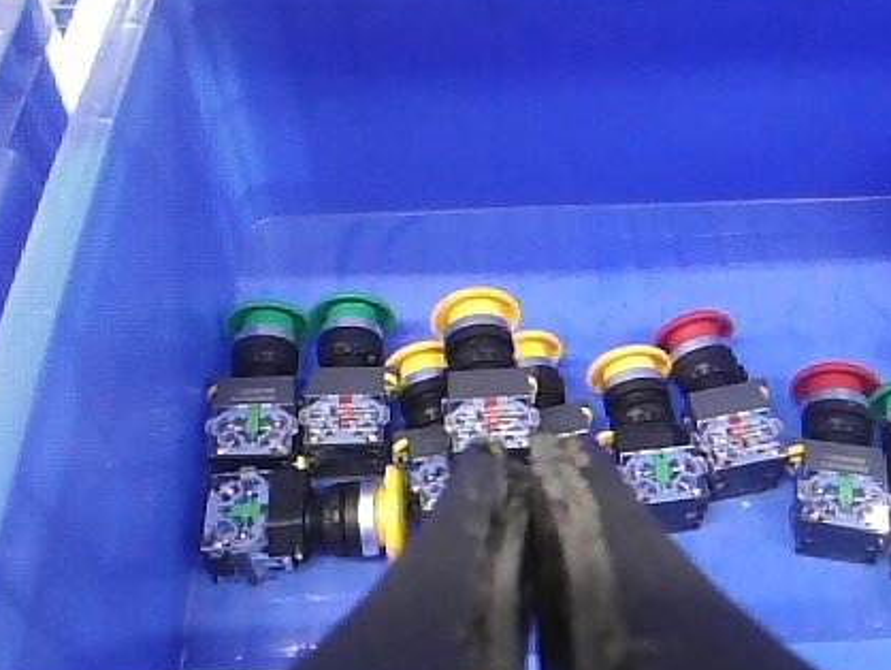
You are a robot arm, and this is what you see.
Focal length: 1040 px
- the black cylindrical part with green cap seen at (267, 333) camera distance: 18.0 inches.
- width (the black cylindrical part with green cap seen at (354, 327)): 1.3 inches.
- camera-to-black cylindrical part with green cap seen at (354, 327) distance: 18.2 inches.
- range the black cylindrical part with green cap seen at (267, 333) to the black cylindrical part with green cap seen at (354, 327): 1.5 inches.
